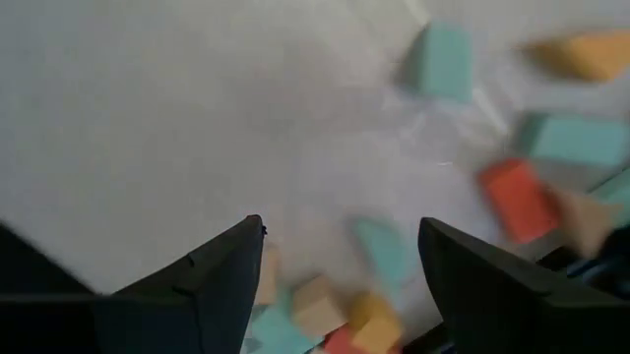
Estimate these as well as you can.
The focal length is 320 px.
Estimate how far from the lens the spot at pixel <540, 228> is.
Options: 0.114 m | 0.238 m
0.238 m
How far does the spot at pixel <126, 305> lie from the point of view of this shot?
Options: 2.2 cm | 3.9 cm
3.9 cm
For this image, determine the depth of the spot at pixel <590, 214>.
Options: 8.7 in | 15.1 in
8.7 in
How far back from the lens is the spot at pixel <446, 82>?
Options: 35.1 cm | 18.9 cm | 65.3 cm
18.9 cm
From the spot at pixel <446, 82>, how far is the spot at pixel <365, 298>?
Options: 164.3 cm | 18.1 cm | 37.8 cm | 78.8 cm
18.1 cm
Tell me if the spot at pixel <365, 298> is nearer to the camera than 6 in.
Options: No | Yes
No
